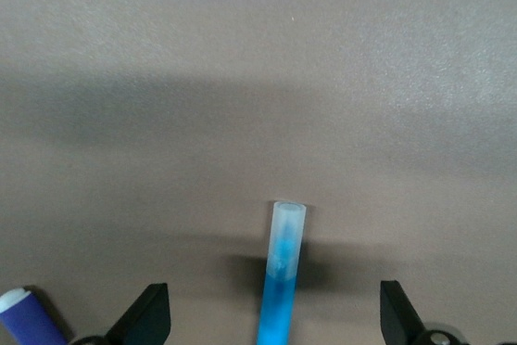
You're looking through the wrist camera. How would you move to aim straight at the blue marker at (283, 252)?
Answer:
0.3cm right / 1.3cm up
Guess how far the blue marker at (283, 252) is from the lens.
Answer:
17.1cm
